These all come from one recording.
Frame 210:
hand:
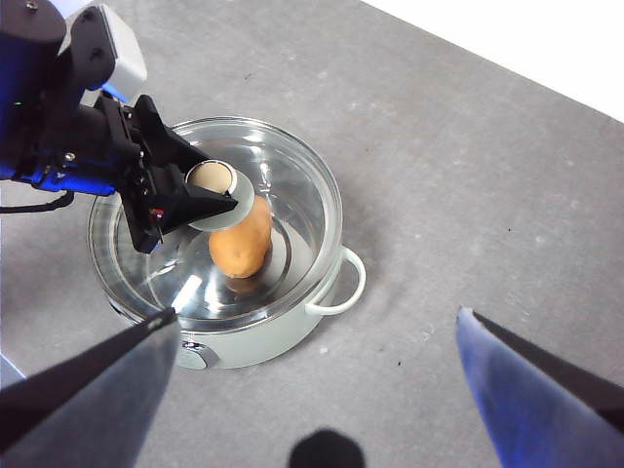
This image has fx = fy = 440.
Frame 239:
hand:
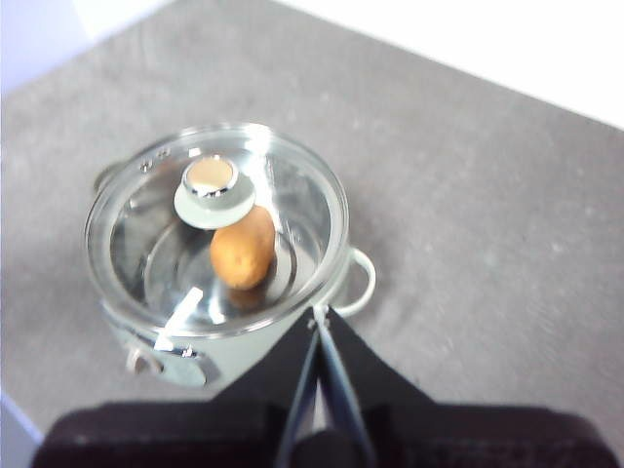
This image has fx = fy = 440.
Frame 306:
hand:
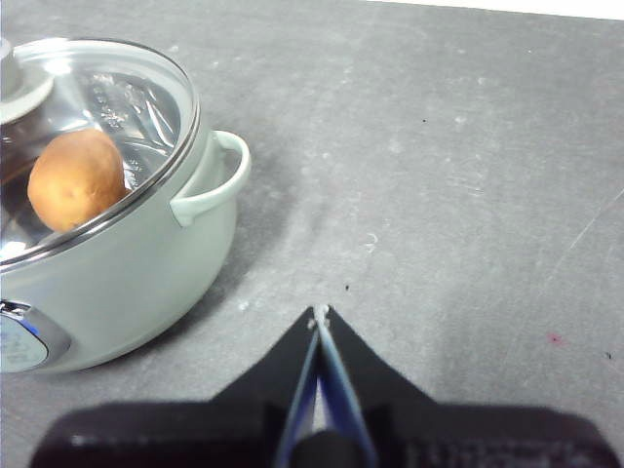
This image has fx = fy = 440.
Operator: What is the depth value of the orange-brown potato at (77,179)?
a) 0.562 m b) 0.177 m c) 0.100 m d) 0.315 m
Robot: d)
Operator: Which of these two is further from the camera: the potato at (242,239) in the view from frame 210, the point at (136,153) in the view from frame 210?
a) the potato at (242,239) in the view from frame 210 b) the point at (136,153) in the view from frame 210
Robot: a)
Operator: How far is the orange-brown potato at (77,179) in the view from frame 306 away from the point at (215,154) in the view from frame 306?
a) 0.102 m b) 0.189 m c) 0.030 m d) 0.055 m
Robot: a)
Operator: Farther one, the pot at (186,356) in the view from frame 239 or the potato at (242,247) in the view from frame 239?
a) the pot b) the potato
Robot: b)
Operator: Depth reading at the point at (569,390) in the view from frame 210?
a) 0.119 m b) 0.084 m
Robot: b)
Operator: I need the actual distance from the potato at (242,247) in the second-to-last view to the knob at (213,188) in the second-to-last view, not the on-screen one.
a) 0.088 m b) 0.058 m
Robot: a)
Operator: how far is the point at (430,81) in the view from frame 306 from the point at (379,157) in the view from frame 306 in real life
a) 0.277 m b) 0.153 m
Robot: b)
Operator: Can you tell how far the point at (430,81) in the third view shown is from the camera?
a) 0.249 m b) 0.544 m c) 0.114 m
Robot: b)
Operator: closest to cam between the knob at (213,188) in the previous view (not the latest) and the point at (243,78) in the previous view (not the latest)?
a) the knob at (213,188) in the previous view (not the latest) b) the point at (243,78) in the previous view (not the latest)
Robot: a)
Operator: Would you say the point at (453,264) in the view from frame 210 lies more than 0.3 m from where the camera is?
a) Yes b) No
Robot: a)
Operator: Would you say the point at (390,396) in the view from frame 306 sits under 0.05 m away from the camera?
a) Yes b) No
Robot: b)
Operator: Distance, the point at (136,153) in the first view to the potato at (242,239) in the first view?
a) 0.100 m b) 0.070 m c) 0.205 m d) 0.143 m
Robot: d)
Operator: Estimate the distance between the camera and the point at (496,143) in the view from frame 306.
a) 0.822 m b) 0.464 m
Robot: b)
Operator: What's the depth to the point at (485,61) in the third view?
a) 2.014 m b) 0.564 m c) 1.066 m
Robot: b)
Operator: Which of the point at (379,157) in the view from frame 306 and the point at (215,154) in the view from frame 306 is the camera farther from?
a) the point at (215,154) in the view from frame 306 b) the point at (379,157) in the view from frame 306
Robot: b)
